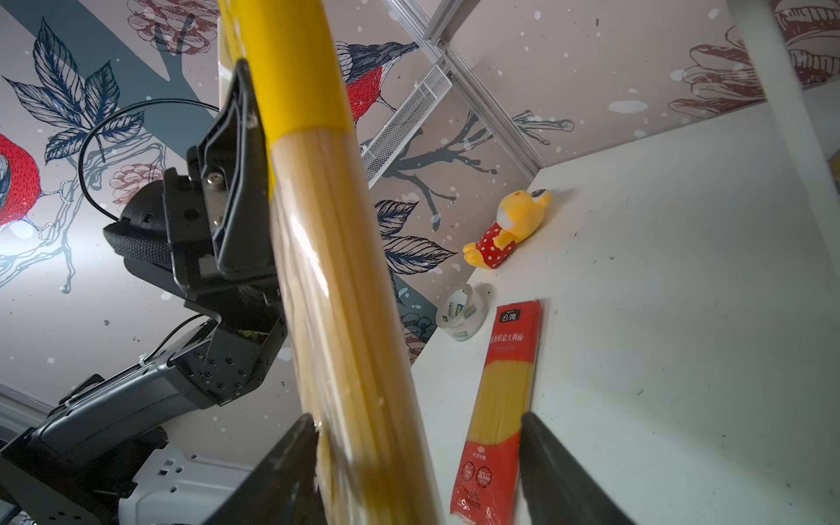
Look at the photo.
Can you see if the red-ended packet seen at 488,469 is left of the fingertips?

no

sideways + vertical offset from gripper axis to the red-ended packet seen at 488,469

right by 87 mm / down by 288 mm

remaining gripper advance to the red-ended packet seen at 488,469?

148 mm

